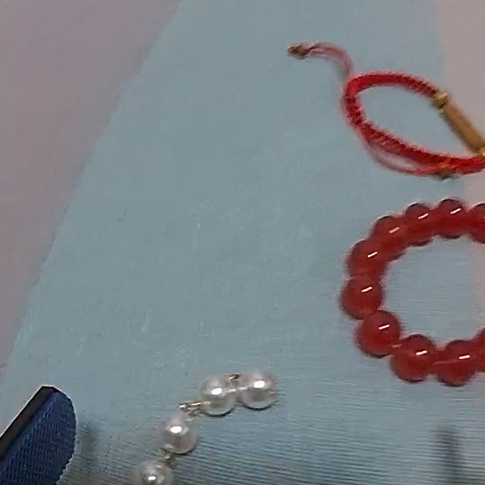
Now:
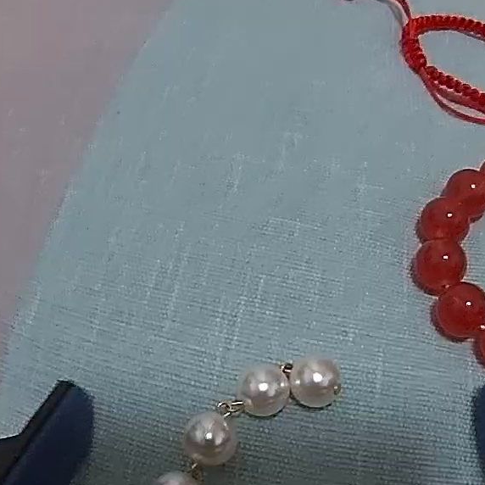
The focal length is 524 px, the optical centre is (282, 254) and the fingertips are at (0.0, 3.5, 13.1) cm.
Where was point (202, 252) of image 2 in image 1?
[168, 283]
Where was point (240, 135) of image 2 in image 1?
[201, 183]
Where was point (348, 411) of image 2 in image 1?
[285, 412]
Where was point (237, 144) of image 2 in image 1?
[199, 191]
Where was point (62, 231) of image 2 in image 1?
[51, 264]
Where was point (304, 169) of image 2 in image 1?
[255, 213]
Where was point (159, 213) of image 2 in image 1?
[133, 250]
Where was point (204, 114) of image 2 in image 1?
[171, 164]
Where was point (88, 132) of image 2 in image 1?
[71, 178]
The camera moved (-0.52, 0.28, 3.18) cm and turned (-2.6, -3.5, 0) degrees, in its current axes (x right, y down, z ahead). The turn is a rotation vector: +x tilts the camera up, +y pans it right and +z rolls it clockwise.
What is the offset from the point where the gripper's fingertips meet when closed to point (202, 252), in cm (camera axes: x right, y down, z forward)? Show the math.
Match in image 1: (168, 283)
Lens distortion: small
Corrected for the turn = (168, 283) rotated by (2.6, 3.5, 0) degrees = (201, 259)
Disparity in y = 259 - 252 = 7 px, too small to triangulate
Depth: about 13.9 cm
Right of the camera = (x - centre x) * depth / focal length = (202 - 282) * 13.9 / 524 = -2.1 cm
Down from the camera = (y - centre y) * depth / focal length = (252 - 254) * 13.9 / 524 = -0.1 cm
From the fingertips = (right, down, depth) - fingertips = (-2.1, -0.1, 13.9) - (0.0, 3.5, 13.1) = (-2.1, -3.6, 0.8) cm
Would closing now pinch that exact spot? no
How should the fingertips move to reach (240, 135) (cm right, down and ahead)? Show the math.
Match in image 1: (201, 183)
Lens distortion: too large to triangulate
Depth: about 16.1 cm
Right of the camera = (x - centre x) * depth / focal length = (240 - 282) * 16.1 / 524 = -1.3 cm
Down from the camera = (y - centre y) * depth / focal length = (135 - 254) * 16.1 / 524 = -3.7 cm
From the fingertips = (right, down, depth) - fingertips = (-1.3, -3.7, 16.1) - (0.0, 3.5, 13.1) = (-1.3, -7.2, 3.0) cm
Would closing now pinch that exact spot? no
